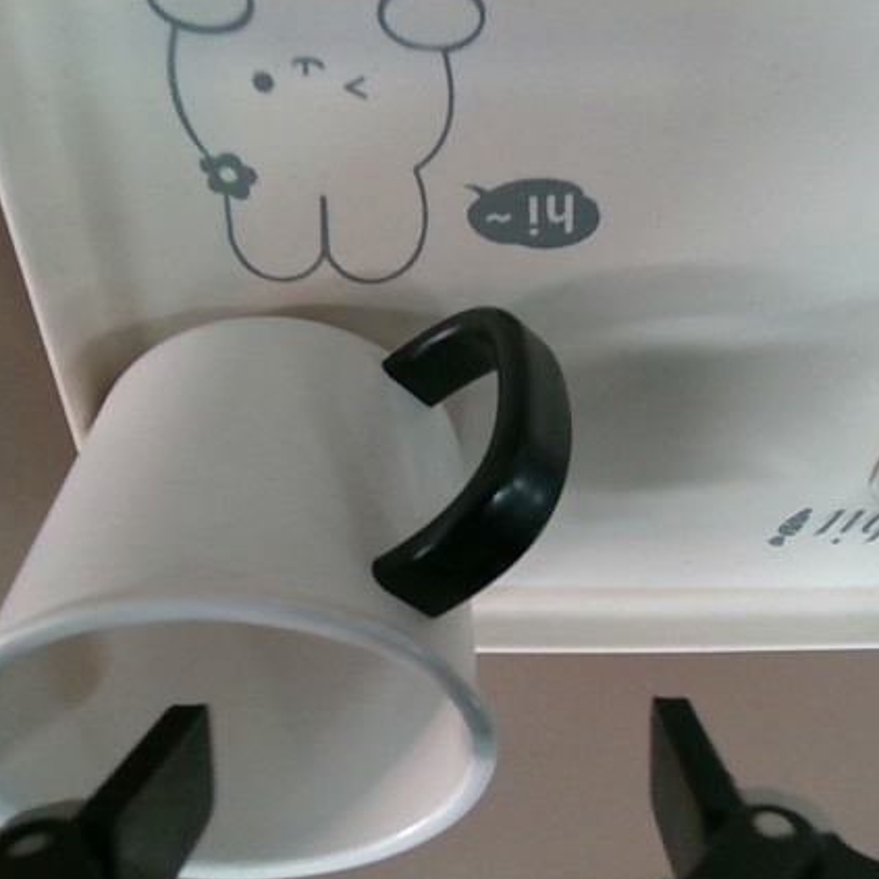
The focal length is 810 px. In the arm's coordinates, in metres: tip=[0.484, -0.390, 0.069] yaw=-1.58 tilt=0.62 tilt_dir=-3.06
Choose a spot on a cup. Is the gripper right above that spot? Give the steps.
Cup: at (229, 599)
Going straight down, the gripper lands at: (436, 724)
Error right in the image ≈ -0.027 m
Error up in the image ≈ 0.061 m
Image right, in the arm's axes = (cos(yaw), sin(yaw)) = (cos(-1.58), sin(-1.58)) = (-0.009, -1.000)
Image up, in the arm's axes = (-sin(yaw), cos(yaw)) = (1.000, -0.009)
Move = error right × image right + error up × image up = -0.027 × (-0.009, -1.000) + 0.061 × (1.000, -0.009) = (0.061, 0.026) m
New position = tip + move = (0.484, -0.390) + (0.061, 0.026) = (0.545, -0.364) m
Length of the move = √(0.061² + 0.026²) = 0.066 m
Lined up (within 0.02 m)? 0.066 ≥ 0.02, so no
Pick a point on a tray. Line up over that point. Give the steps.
Tray: at (813, 100)
Going straight down, the gripper lands at: (436, 724)
Error right in the image ≈ 0.082 m
Error up in the image ≈ 0.098 m
Image right, in the arm's axes = (cos(yaw), sin(yaw)) = (cos(-1.58), sin(-1.58)) = (-0.009, -1.000)
Image up, in the arm's axes = (-sin(yaw), cos(yaw)) = (1.000, -0.009)
Move = error right × image right + error up × image up = 0.082 × (-0.009, -1.000) + 0.098 × (1.000, -0.009) = (0.097, -0.083) m
New position = tip + move = (0.484, -0.390) + (0.097, -0.083) = (0.581, -0.473) m
Length of the move = √(0.097² + (-0.083)²) = 0.128 m
Lined up to begin with (within 0.02 m)? 0.128 ≥ 0.02, so no
